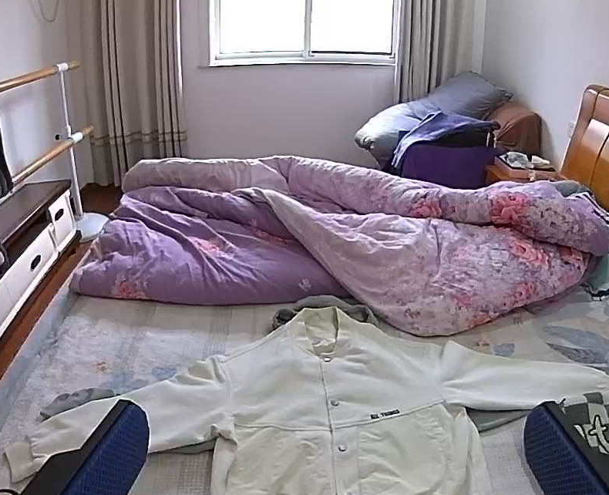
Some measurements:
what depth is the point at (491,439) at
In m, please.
0.81

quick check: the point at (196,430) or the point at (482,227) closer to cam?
point at (196,430)

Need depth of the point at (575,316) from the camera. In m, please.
1.18

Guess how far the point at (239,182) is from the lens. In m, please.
1.69

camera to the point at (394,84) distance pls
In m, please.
3.35

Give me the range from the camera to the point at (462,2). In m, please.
3.07

